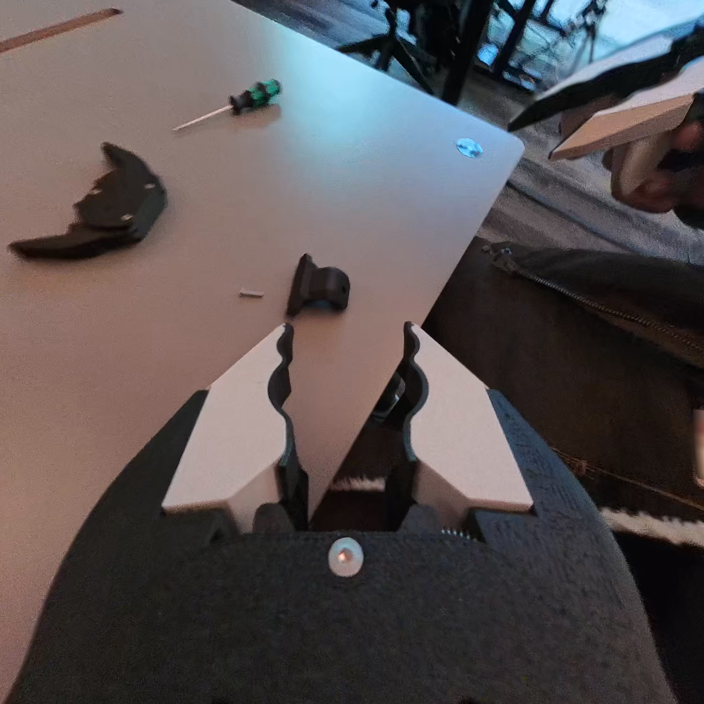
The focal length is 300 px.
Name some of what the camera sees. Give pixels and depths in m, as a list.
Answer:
- small black bracket (318, 285): 0.246 m
- round metal fitting (469, 147): 0.390 m
- screwdriver (236, 102): 0.345 m
- short metal pin (251, 293): 0.254 m

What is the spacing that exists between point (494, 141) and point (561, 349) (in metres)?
0.32

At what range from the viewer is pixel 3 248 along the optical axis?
9.61 inches

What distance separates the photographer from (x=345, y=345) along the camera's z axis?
0.25 m

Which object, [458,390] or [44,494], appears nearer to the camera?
[458,390]

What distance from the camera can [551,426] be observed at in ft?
0.73

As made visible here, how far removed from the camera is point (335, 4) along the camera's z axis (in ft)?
6.91

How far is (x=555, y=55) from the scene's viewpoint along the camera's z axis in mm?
2209

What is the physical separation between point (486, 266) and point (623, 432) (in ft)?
0.61

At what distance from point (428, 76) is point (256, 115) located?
213.3cm

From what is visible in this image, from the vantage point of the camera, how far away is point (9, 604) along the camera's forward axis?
0.16 meters

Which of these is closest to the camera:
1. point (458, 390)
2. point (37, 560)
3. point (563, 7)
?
point (458, 390)

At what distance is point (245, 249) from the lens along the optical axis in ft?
0.91

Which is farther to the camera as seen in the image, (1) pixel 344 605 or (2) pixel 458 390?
(2) pixel 458 390

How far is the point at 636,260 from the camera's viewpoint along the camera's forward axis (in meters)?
0.28

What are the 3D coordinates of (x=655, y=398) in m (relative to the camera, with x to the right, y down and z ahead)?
(0.230, 0.035, 0.224)

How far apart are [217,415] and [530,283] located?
31.2cm

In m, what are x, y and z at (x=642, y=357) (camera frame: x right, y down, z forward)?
(0.238, 0.004, 0.242)
